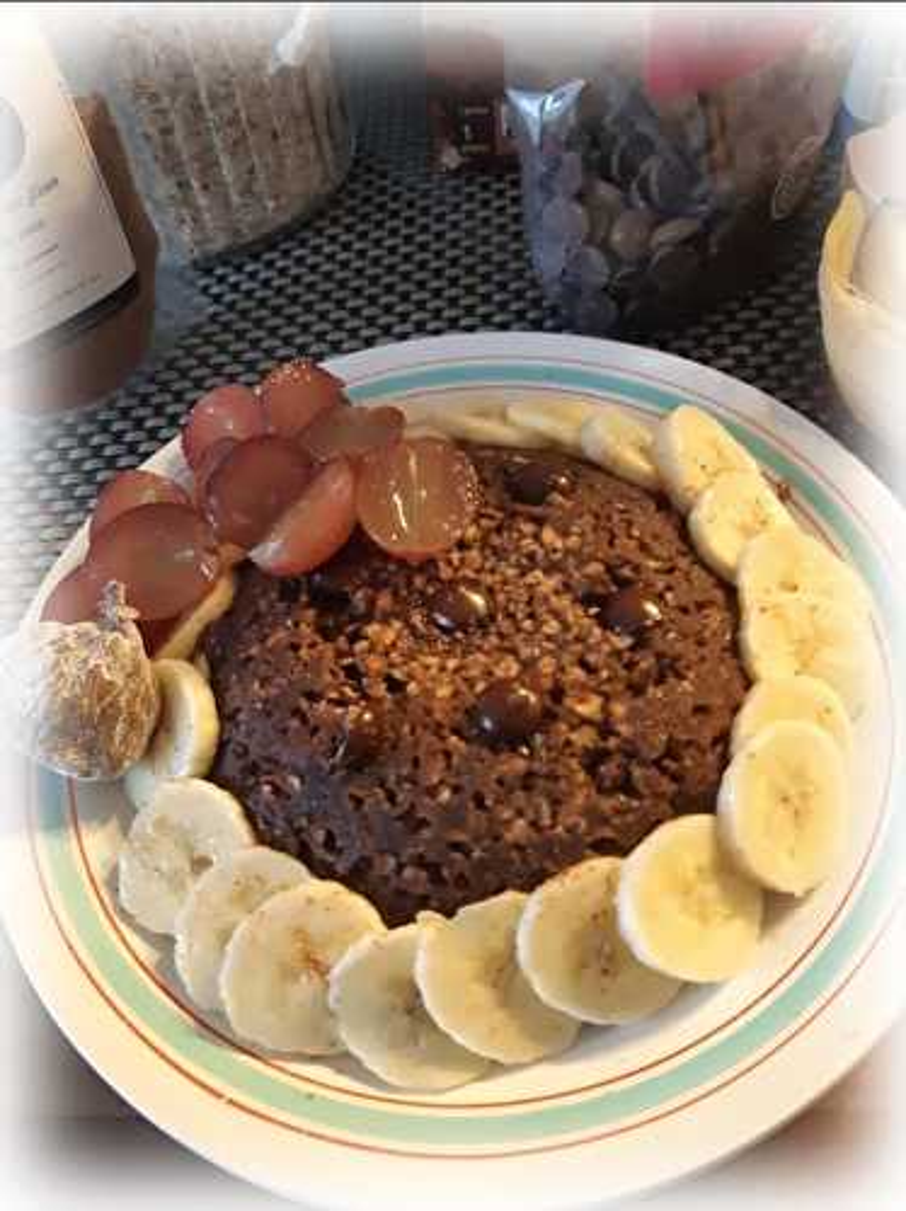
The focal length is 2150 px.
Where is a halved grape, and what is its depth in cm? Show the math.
Position in the image: (156, 558)
Opposite edges: (88, 555), (219, 560)
Size in pixels = sqrt((219 - 88)^2 + (560 - 555)^2) = 131 px
Actual size ≈ 3.0 cm
Depth = focal length * actual size / size in pixels = 2150 * 3.0 / 131 = 49.2 cm
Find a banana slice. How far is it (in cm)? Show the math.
Position in the image: (786, 807)
Opposite edges: (781, 890), (788, 720)
Size in pixels = sqrt((788 - 781)^2 + (890 - 720)^2) = 170 px
Actual size ≈ 3.5 cm
Depth = focal length * actual size / size in pixels = 2150 * 3.5 / 170 = 44.3 cm
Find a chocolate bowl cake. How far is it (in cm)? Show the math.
Position in the image: (480, 691)
Opposite edges: (219, 783), (732, 604)
Size in pixels = sqrt((732 - 219)^2 + (783 - 604)^2) = 543 px
Actual size ≈ 11.7 cm
Depth = focal length * actual size / size in pixels = 2150 * 11.7 / 543 = 46.3 cm
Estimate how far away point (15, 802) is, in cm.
48.4
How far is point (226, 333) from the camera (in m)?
0.617
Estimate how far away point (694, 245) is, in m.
0.557
